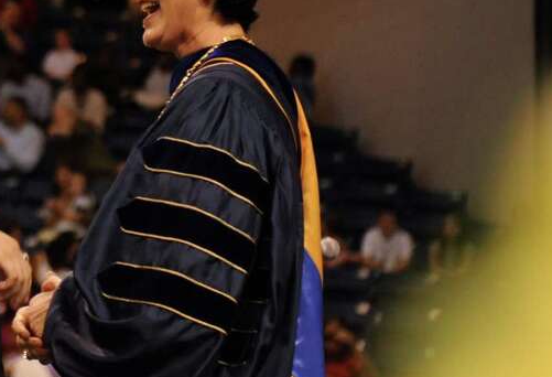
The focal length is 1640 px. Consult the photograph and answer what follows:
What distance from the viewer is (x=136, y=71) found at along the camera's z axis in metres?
17.2

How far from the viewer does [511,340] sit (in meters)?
1.36

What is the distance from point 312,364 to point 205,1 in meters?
0.77

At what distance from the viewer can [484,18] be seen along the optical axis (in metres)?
15.2

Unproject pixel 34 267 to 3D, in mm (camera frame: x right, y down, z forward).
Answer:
(-1296, 425, 8762)

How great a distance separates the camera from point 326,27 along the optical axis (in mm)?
18158

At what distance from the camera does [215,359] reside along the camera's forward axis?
304cm

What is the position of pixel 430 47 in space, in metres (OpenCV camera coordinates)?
(1.49, -1.36, 15.99)

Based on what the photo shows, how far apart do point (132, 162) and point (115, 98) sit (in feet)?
40.0

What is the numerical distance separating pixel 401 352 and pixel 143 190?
26.4 ft

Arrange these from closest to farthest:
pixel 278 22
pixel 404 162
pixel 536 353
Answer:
pixel 536 353
pixel 404 162
pixel 278 22

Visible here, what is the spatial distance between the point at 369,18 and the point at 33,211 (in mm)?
6006

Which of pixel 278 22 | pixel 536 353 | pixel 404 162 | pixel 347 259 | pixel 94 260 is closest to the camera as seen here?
pixel 536 353

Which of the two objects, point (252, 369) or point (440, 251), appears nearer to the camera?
point (252, 369)

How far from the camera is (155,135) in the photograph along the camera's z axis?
313 centimetres

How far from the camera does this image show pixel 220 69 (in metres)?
3.17

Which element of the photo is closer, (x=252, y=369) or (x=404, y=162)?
(x=252, y=369)

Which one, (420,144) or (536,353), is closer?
(536,353)

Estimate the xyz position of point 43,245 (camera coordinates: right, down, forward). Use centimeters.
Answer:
(-140, 34, 983)

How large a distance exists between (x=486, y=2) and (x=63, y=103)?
4.13 meters

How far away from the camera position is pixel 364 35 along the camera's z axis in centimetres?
1725

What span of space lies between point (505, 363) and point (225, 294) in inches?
72.7

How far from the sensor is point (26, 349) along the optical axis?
3.22 metres
